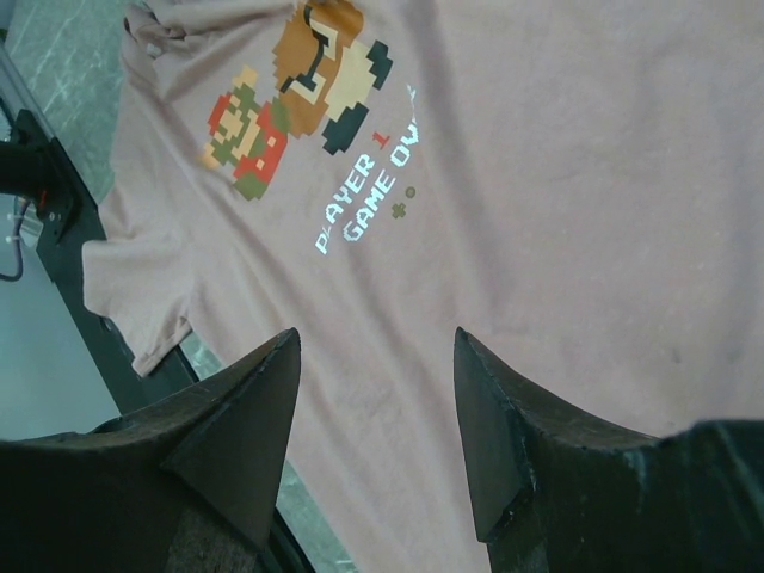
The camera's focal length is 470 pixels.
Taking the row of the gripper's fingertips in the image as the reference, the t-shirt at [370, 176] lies above it.
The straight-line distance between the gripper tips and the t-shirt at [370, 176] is 8 inches.
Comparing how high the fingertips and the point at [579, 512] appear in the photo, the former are higher.
